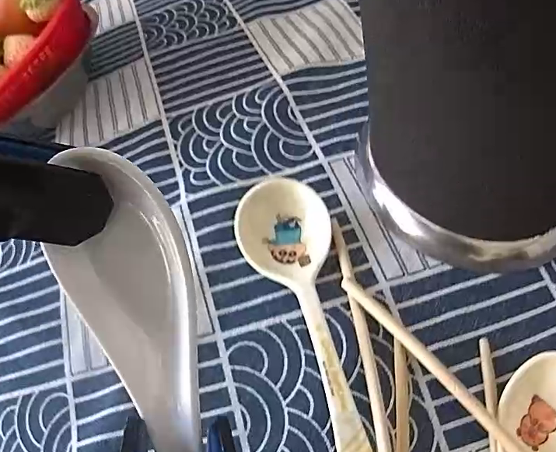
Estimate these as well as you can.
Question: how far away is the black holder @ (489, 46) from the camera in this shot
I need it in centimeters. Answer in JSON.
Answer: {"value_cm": 12}

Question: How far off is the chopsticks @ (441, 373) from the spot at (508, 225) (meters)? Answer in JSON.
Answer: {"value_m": 0.07}

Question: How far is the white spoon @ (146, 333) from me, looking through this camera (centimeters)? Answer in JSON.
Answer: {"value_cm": 11}

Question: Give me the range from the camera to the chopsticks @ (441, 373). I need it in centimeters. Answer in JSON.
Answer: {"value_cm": 16}

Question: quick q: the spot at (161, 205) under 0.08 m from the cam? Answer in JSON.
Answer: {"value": false}

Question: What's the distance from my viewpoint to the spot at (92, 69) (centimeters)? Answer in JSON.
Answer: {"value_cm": 34}

